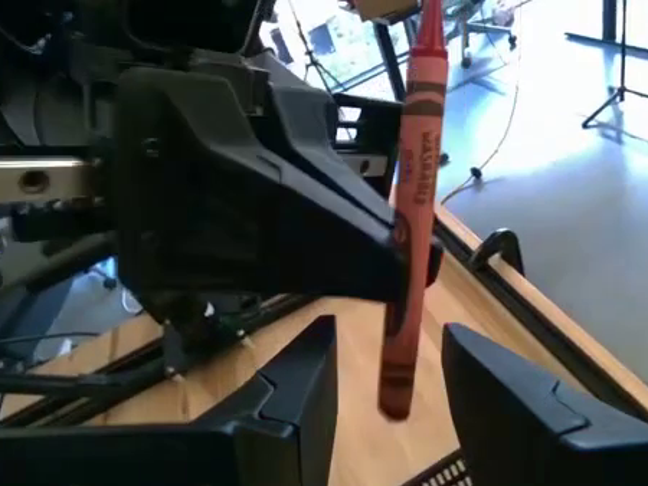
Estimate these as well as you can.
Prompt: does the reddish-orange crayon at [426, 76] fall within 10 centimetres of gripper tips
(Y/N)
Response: Y.

